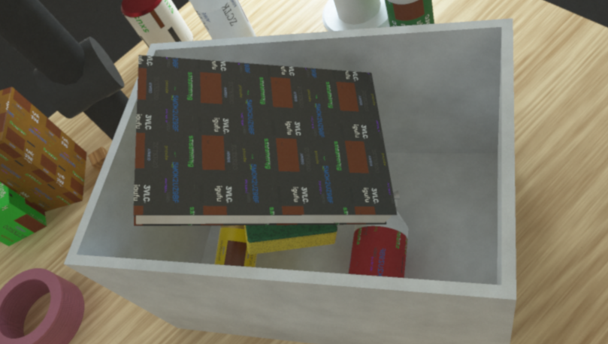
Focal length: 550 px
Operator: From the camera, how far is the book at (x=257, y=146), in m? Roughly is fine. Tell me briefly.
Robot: 0.48 m, roughly.
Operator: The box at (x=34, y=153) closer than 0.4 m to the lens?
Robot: No.
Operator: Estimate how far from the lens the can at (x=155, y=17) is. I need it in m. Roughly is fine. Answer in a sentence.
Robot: That's 0.85 m.
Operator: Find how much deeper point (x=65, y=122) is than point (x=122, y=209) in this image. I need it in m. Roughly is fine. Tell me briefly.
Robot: Approximately 0.36 m.
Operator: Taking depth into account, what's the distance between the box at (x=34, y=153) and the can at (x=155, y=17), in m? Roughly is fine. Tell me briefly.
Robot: Best guess: 0.27 m.
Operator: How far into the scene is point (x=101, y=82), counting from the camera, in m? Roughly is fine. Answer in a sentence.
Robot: It's roughly 0.67 m from the lens.
